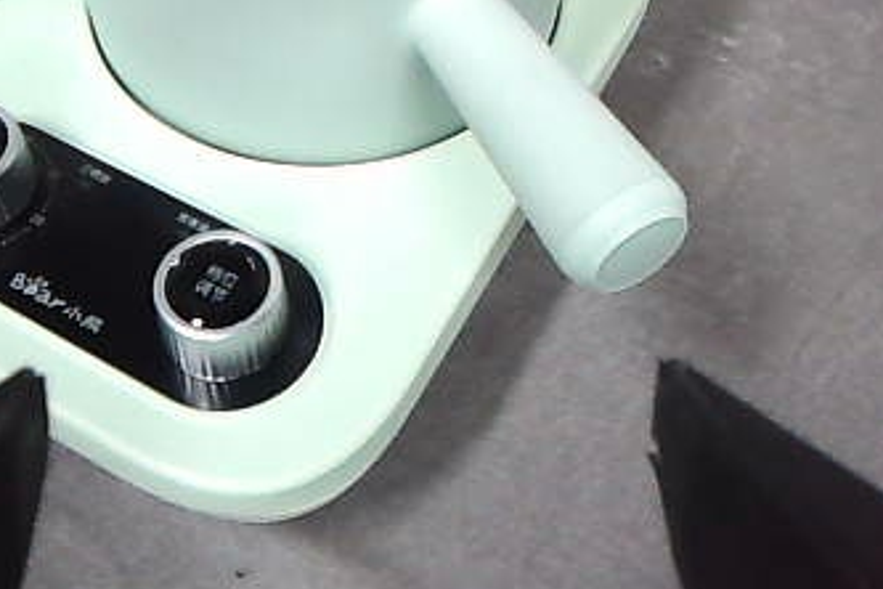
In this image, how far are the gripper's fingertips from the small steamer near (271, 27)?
18.4cm.
